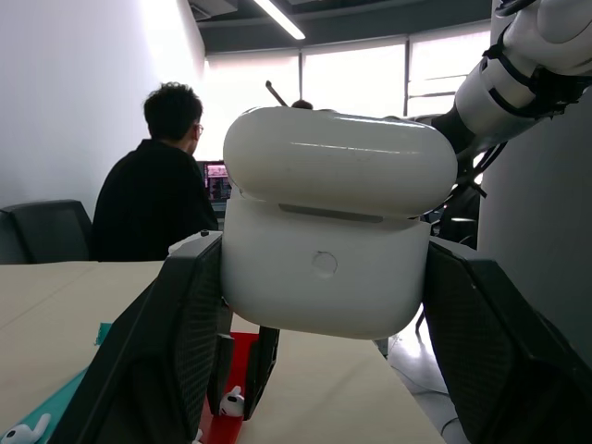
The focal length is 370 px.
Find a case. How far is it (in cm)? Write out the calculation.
Position in the image: (328, 251)
Opposite edges: (319, 333), (345, 114)
Apparent size = sqrt((345 - 319)^2 + (333 - 114)^2) = 221 px
Actual size: about 5.1 cm
Distance = focal length * actual size / apparent size = 370 * 5.1 / 221 = 8.5 cm
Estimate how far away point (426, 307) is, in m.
0.090
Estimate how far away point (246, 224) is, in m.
0.087
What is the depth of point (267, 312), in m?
0.086
